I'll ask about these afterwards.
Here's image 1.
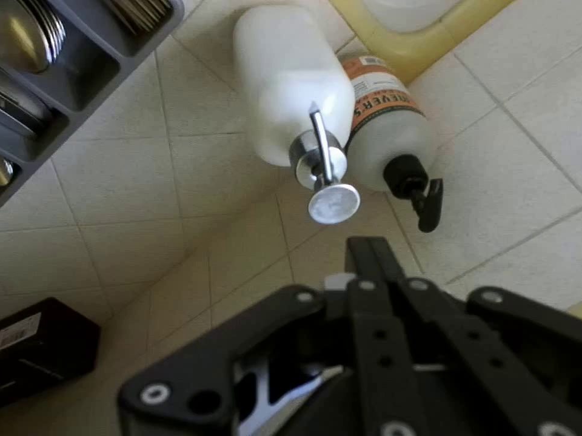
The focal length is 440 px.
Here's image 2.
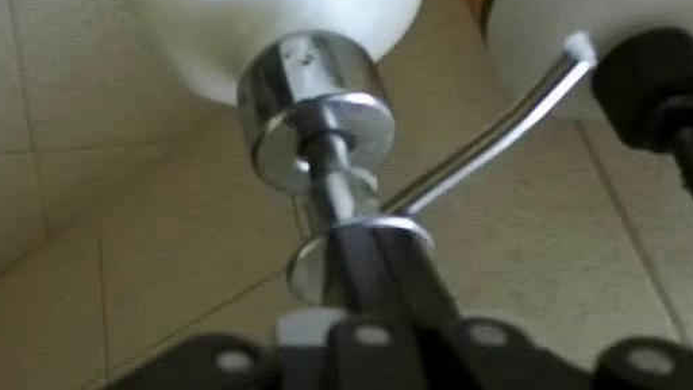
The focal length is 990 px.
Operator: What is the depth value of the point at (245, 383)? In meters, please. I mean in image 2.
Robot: 0.115 meters or so.
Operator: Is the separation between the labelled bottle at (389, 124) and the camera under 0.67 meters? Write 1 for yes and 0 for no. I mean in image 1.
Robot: 1
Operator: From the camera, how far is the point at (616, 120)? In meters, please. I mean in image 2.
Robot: The camera is 0.267 meters from the point at (616, 120).
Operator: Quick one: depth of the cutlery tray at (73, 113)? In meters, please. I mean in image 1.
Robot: Close to 0.332 meters.
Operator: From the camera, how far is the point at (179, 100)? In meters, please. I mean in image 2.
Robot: The depth is 0.420 meters.
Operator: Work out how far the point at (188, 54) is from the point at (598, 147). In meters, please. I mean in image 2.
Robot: Best guess: 0.152 meters.
